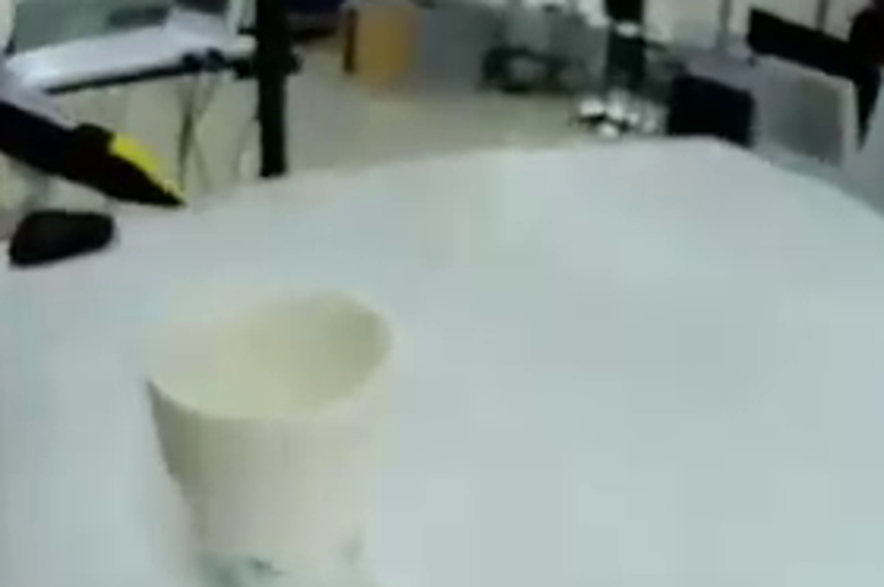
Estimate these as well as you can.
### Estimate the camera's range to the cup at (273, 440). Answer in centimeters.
16.6cm

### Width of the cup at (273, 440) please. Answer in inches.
2.4in

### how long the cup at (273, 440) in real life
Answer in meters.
0.090m

